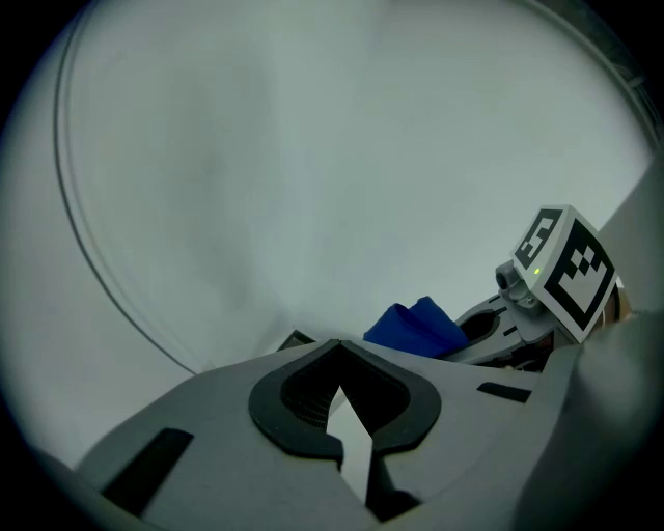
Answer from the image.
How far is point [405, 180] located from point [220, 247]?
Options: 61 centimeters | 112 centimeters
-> 61 centimeters
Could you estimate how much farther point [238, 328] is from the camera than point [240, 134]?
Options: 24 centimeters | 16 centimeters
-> 24 centimeters
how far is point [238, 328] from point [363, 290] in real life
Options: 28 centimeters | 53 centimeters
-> 53 centimeters
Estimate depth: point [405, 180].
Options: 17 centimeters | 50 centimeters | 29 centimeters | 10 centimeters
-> 50 centimeters
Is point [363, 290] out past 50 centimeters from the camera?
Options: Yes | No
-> Yes
